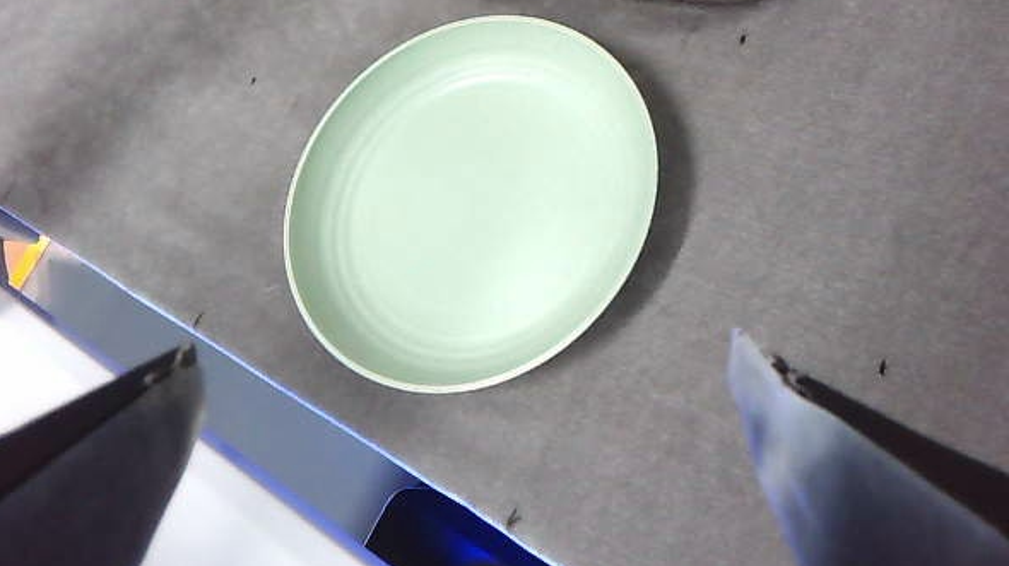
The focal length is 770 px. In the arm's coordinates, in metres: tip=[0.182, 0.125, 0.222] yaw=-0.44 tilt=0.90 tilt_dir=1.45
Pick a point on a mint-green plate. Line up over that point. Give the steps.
Mint-green plate: at (476, 199)
Spot straight below the gripper: (660, 505)
Error right in the picture ≈ -0.077 m
Error up in the picture ≈ 0.146 m
Picture right, in the arm's axes = (cos(yaw), sin(yaw)) = (cos(-0.44), sin(-0.44)) = (0.905, -0.426)
Picture up, in the arm's axes = (-sin(yaw), cos(yaw)) = (0.426, 0.905)
Move = error right × picture right + error up × picture up = -0.077 × (0.905, -0.426) + 0.146 × (0.426, 0.905) = (-0.007, 0.165) m
Goal = tip + move = (0.182, 0.125) + (-0.007, 0.165) = (0.175, 0.290) m
Distance to move = √((-0.007)² + 0.165²) = 0.165 m
Lined up already (within 0.02 m)? 0.165 ≥ 0.02, so no
